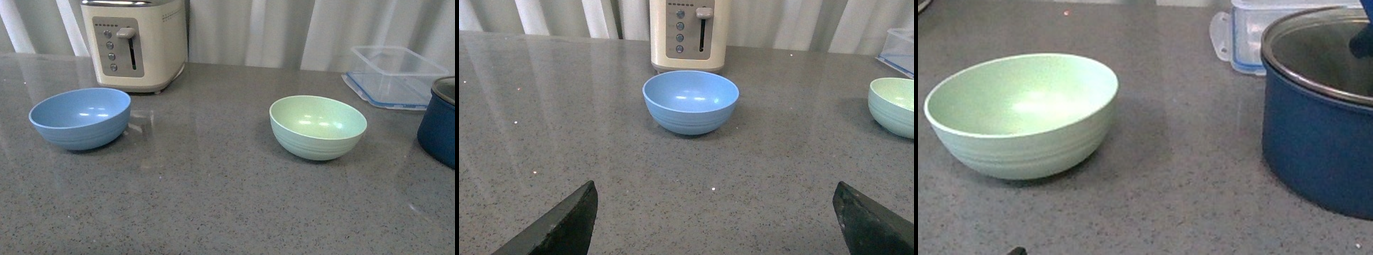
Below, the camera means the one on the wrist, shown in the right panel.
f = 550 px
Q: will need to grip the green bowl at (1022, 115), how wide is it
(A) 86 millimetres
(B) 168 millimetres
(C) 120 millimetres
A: C
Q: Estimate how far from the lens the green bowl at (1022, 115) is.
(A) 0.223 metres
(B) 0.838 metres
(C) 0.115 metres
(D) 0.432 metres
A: D
